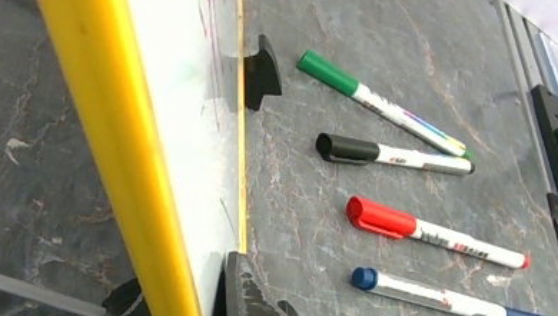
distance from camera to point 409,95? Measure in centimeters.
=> about 46.1 cm
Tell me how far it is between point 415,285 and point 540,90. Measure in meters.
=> about 0.398 m
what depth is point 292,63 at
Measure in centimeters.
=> about 38.7 cm
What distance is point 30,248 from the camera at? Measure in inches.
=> about 7.8 in
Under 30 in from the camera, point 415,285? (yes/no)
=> yes
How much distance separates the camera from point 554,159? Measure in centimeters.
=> about 54.5 cm
